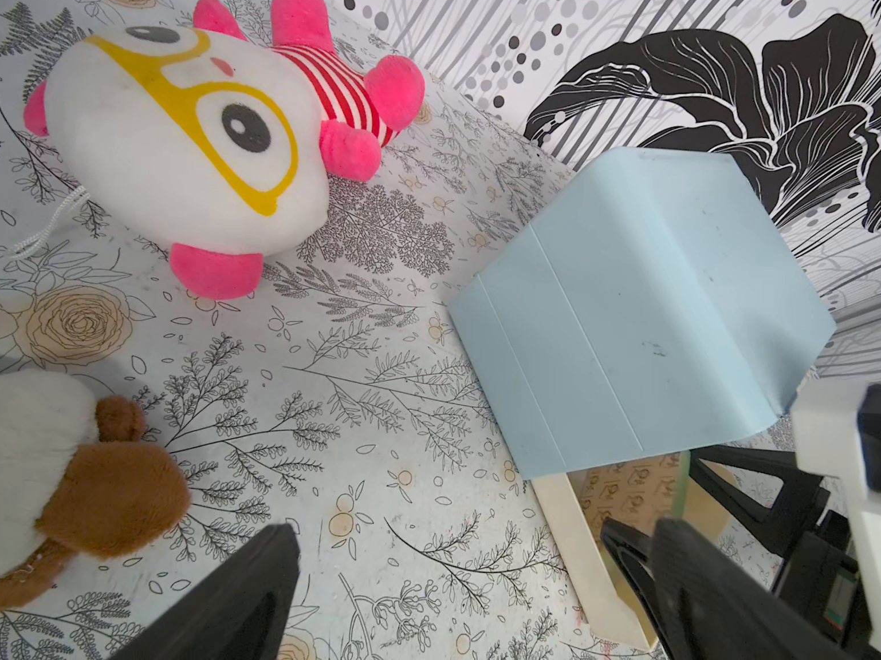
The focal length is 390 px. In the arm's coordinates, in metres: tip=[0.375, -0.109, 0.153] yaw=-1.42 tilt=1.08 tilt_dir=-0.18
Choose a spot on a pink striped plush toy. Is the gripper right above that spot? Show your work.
Pink striped plush toy: at (204, 129)
Going straight down, the gripper lands at: (325, 547)
Offset right in the picture ≈ -0.099 m
Offset up in the picture ≈ 0.152 m
Picture right, in the arm's axes = (cos(yaw), sin(yaw)) = (cos(-1.42), sin(-1.42)) = (0.150, -0.989)
Picture up, in the arm's axes = (-sin(yaw), cos(yaw)) = (0.989, 0.150)
Move = offset right · picture right + offset up · picture up = -0.099 · (0.150, -0.989) + 0.152 · (0.989, 0.150) = (0.135, 0.121) m
Goal = tip + move = (0.375, -0.109) + (0.135, 0.121) = (0.510, 0.012) m
Distance to move = √(0.135² + 0.121²) = 0.181 m
Lined up (within 0.02 m)? 0.181 ≥ 0.02, so no
